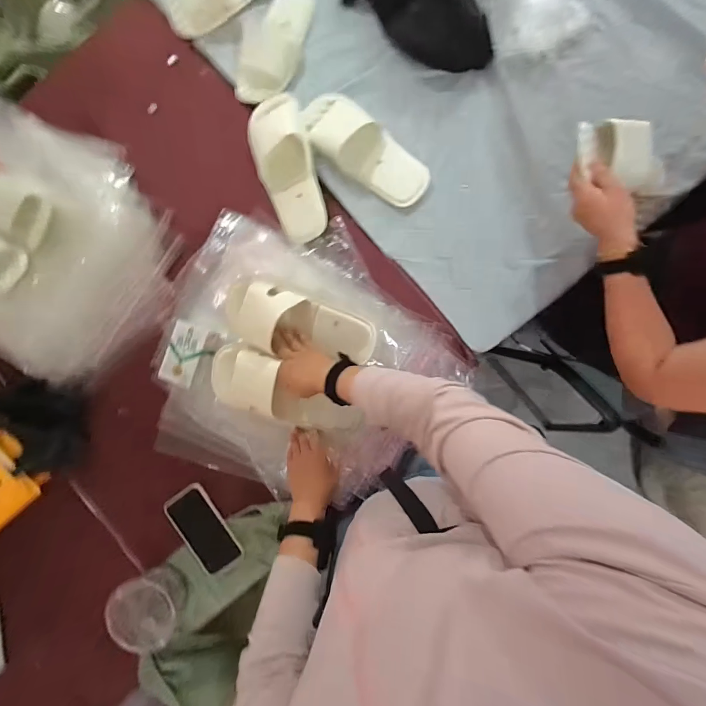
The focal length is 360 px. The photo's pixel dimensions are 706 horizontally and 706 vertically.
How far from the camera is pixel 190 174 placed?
2.692 feet

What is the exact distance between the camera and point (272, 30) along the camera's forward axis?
0.640 metres

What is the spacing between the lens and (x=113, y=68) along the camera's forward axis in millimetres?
661

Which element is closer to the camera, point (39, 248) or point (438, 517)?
point (438, 517)

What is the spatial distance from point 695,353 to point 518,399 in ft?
2.544

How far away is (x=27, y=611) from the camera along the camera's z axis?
0.676 m

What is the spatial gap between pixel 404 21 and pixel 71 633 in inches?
49.72

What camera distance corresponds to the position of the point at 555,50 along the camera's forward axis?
2.092 ft

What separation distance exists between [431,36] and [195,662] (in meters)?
1.196

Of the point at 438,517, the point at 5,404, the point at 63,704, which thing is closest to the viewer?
the point at 438,517

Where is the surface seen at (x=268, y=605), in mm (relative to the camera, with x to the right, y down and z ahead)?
(-99, 296, 426)

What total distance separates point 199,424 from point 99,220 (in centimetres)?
41.6

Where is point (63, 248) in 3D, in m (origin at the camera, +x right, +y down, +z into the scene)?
(-0.530, -0.192, 0.665)

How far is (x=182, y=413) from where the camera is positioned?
66.9 centimetres

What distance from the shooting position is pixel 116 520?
0.707 m

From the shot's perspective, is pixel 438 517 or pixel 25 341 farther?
pixel 25 341

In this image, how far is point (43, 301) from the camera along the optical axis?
0.658 m

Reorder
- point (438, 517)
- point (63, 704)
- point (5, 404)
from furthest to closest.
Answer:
point (63, 704) → point (5, 404) → point (438, 517)

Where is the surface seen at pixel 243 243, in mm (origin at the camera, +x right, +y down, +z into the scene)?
(-194, -194, 643)

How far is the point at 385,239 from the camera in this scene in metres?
0.680

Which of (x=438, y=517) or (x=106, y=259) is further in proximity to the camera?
(x=106, y=259)

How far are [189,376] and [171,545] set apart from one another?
394 mm

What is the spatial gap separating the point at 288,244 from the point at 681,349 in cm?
60.8
